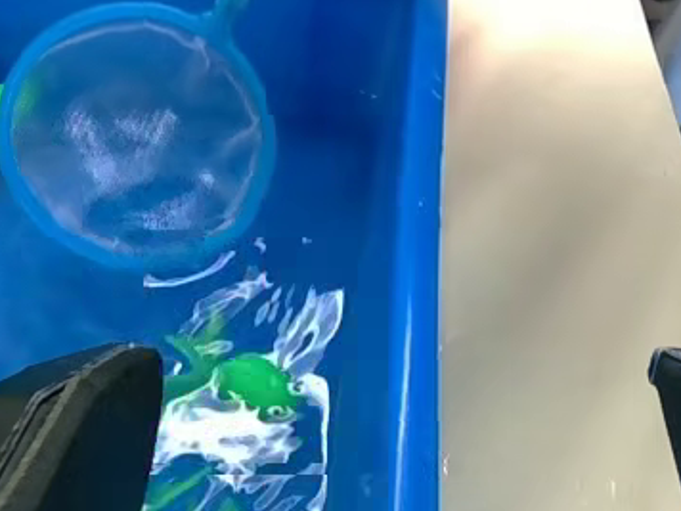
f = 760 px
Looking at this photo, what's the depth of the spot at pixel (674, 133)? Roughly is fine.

35 centimetres

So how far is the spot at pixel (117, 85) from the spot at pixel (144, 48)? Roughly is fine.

1 centimetre

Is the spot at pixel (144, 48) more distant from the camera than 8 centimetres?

yes

